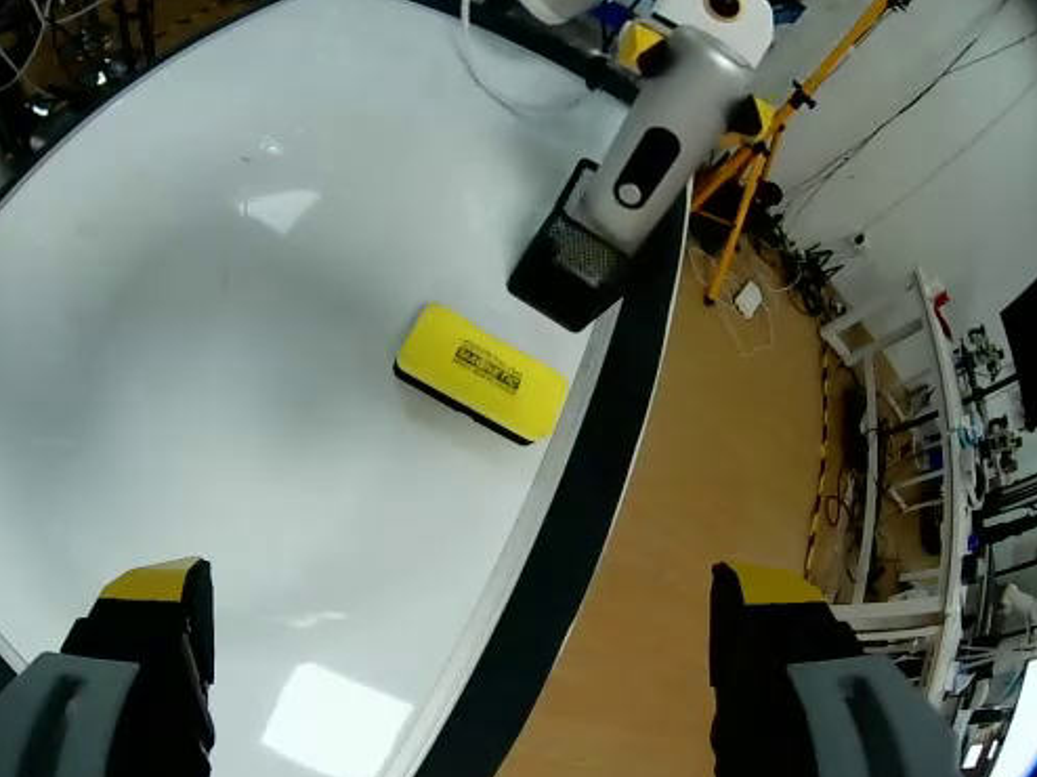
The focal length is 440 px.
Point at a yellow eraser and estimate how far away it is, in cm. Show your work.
Pixel: (448, 358)
Opposite edges: (410, 335), (558, 419)
Apparent size = sqrt((558 - 410)^2 + (419 - 335)^2) = 170 px
Real size: about 10.9 cm
Depth = focal length * real size / apparent size = 440 * 10.9 / 170 = 28.2 cm
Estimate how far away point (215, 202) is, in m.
0.298
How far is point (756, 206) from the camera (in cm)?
156.6
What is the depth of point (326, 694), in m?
0.206
